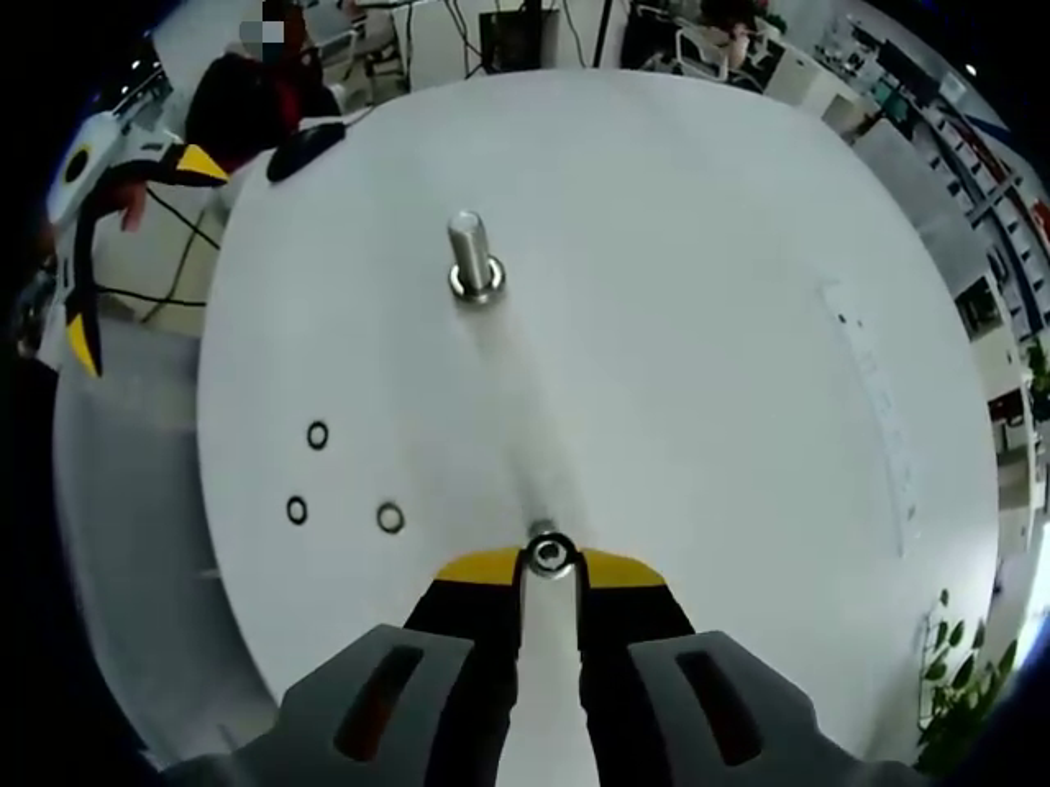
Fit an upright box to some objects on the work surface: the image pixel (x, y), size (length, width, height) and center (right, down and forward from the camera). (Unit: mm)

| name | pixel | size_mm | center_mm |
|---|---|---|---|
| silver metal bolt | [476, 276] | [33, 24, 67] | [-31, -73, 189] |

